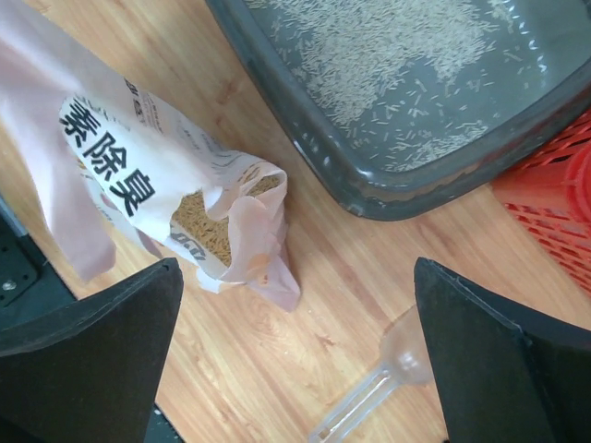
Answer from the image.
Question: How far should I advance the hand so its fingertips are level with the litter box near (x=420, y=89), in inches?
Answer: Estimated 10.4 inches.

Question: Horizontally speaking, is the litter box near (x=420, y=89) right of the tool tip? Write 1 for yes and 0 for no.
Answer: 1

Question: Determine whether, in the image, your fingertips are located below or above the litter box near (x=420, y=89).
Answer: The fingertips appear below the litter box near (x=420, y=89) in the image.

